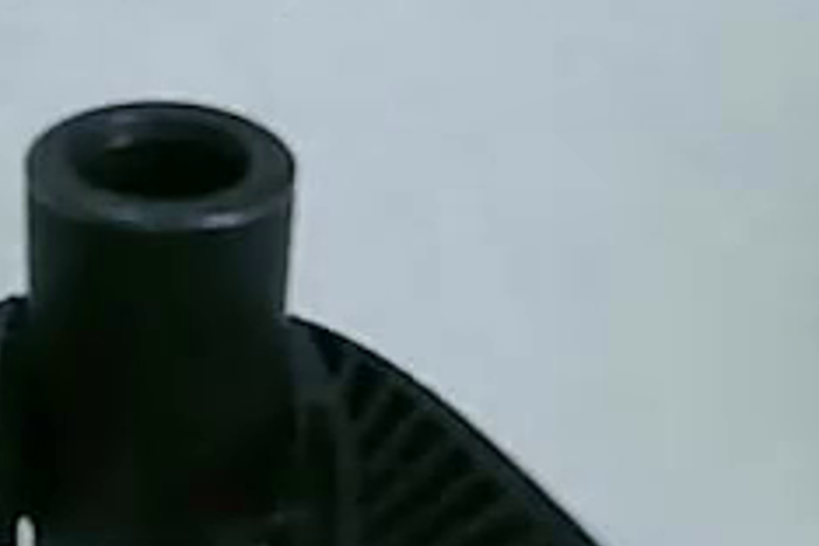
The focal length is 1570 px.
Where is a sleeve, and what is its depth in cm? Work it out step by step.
Pixel: (159, 313)
Edge pixels: (15, 367), (302, 367)
Span in pixels = 302 − 15 = 287 px
True span ≈ 2.2 cm
Depth = focal length × true span ÷ span in pixels = 1570 × 2.2 ÷ 287 = 12.0 cm
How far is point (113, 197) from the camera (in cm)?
11.2
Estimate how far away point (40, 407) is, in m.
0.120
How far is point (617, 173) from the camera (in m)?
0.184
